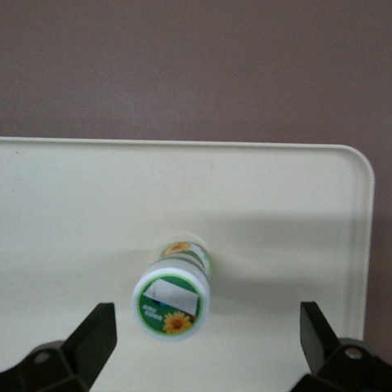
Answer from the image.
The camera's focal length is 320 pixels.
[request] i need the depth for the cream tray at (x=63, y=213)
In centimeters, please.
[reply] 29 centimeters.
[request] i need the depth for the green gum at (x=172, y=299)
In centimeters, please.
[reply] 22 centimeters.
[request] How far do the fingertips need to slide left or right to match up with the green gum at (x=172, y=299)? In centimeters, please.
[reply] Left: 3 centimeters.
[request] Quick one: in the hand's frame, is the cream tray at (x=63, y=213) up or down from the tool line, and how far? In centimeters, please.
[reply] Up: 2 centimeters.
[request] Which way should the end effector shift to line up with the cream tray at (x=63, y=213), left or right?
[reply] Left.
